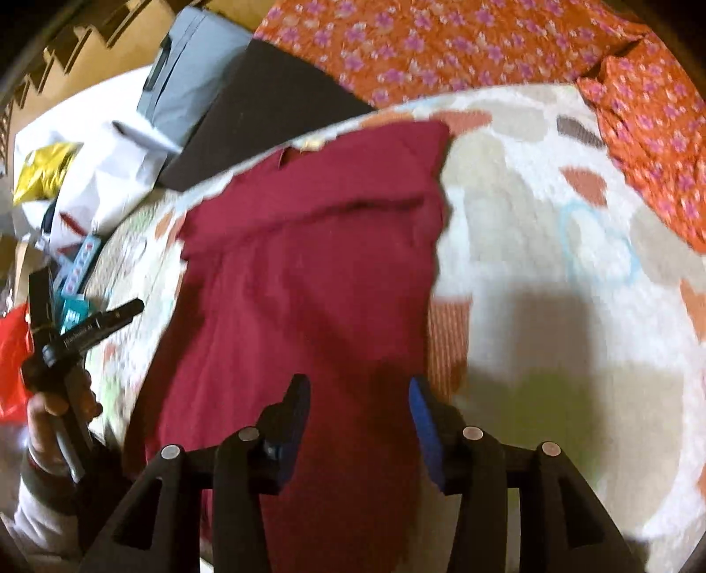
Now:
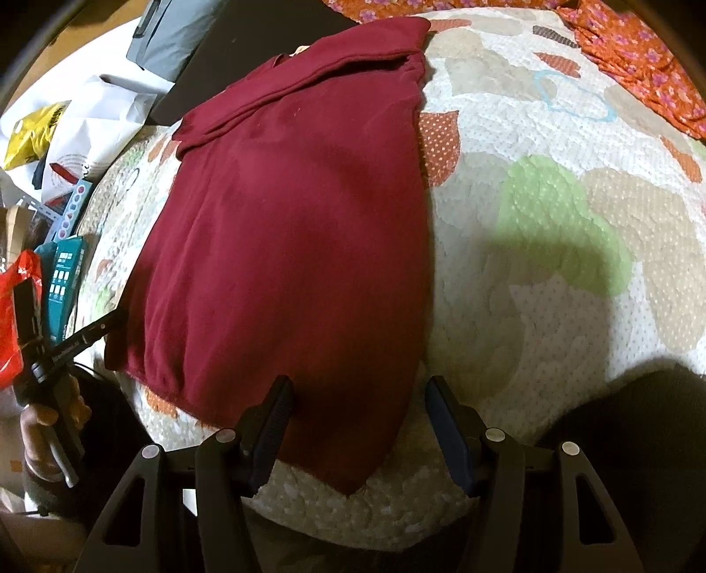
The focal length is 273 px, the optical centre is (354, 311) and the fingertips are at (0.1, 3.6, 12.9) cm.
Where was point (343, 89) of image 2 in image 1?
[351, 237]
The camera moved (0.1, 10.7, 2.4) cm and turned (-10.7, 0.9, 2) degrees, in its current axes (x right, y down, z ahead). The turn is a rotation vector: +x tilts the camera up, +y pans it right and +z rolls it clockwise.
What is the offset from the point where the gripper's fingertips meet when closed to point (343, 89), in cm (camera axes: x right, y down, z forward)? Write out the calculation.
Same point in image 1: (351, 237)
Lens distortion: too large to triangulate
Estimated depth ≈ 19.8 cm
Right of the camera ≈ -1.1 cm
Down from the camera ≈ -21.5 cm
From the fingertips = (right, down, depth) − fingertips = (-1.1, -21.5, 19.8) − (0.1, 3.6, 12.9) = (-1.2, -25.1, 6.9) cm
Would the fingertips close on that exact spot? no
